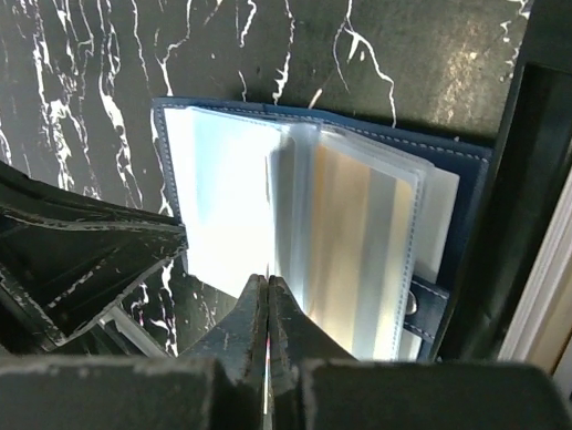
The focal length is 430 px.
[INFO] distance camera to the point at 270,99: 19 centimetres.
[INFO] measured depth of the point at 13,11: 32 centimetres.
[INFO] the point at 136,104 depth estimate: 25 centimetres.
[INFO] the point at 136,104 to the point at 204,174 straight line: 9 centimetres.
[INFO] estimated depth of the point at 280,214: 17 centimetres.
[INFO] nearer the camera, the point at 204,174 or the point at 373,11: The point at 373,11.
